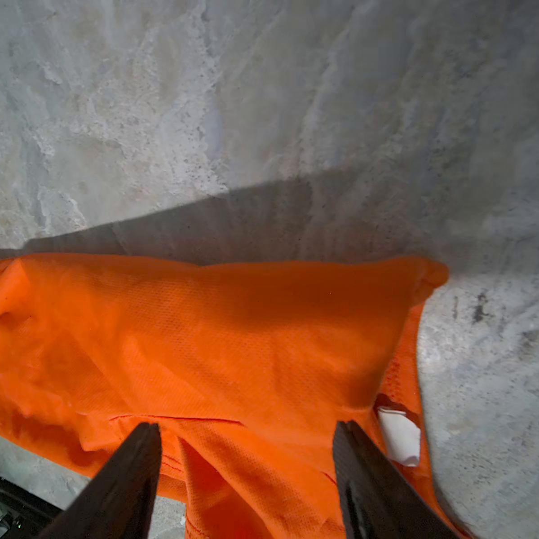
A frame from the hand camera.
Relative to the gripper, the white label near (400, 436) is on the right.
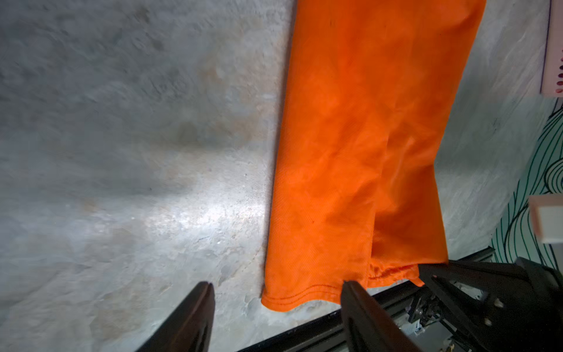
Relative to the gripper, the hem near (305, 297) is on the right.
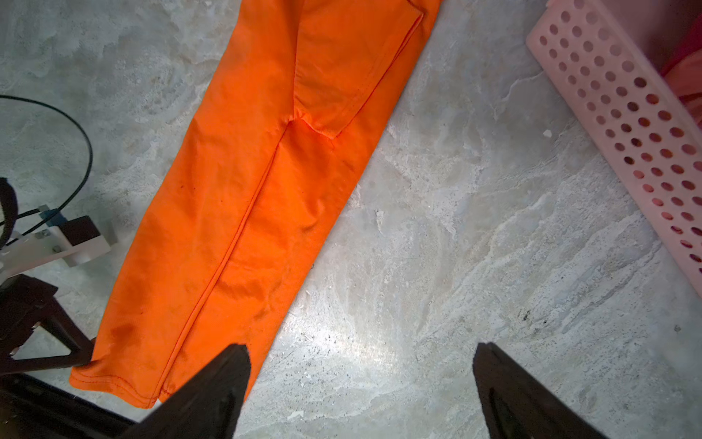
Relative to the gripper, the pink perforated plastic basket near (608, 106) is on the right.
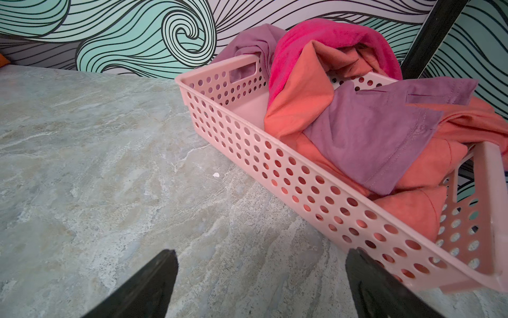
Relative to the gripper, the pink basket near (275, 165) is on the right.
